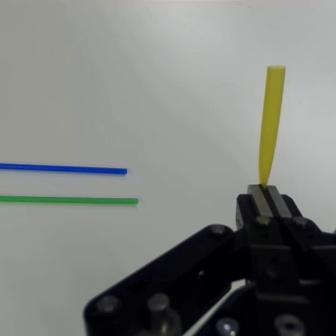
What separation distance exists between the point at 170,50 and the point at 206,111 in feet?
0.440

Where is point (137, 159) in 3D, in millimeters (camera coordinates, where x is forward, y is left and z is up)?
(469, 42, 12)

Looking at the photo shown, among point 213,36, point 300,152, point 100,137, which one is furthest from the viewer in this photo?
point 213,36

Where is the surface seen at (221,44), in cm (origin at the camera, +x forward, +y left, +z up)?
(53.5, -9.1, 21.0)

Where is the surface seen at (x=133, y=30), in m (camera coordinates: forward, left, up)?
(0.562, 0.058, 0.238)

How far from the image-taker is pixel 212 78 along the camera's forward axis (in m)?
0.511

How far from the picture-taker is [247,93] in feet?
1.625

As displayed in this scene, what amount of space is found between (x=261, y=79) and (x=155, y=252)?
314 millimetres

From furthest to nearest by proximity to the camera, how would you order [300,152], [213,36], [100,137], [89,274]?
[213,36] → [100,137] → [300,152] → [89,274]

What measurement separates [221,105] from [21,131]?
30.5 cm

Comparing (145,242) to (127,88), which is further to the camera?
(127,88)

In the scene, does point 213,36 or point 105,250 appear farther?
point 213,36

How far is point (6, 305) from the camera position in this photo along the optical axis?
41.3 cm

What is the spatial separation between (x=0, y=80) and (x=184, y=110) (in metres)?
0.303

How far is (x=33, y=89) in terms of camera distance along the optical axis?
0.532 m

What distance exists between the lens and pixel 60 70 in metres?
0.542

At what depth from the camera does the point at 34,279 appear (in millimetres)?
420

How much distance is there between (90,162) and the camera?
0.475 metres

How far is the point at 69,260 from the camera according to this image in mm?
425

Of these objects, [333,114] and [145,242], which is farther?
[333,114]

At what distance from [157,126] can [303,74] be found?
250 mm

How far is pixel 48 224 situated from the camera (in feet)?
1.462

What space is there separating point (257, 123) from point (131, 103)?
0.197 metres
